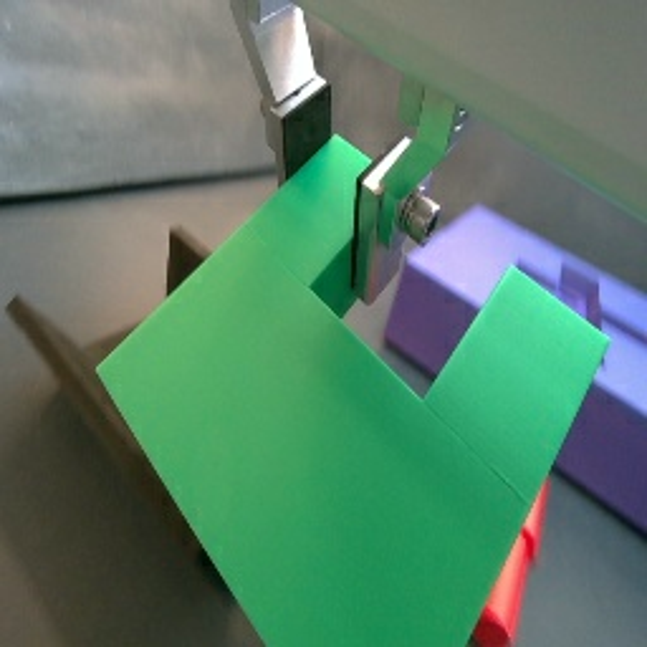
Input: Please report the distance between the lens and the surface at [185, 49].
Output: 17.1 inches
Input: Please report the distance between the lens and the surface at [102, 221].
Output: 12.1 inches
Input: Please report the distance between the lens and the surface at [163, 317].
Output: 4.5 inches
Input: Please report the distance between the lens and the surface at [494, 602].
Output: 6.1 inches
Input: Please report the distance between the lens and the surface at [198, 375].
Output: 4.2 inches
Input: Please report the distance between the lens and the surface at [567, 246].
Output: 18.8 inches
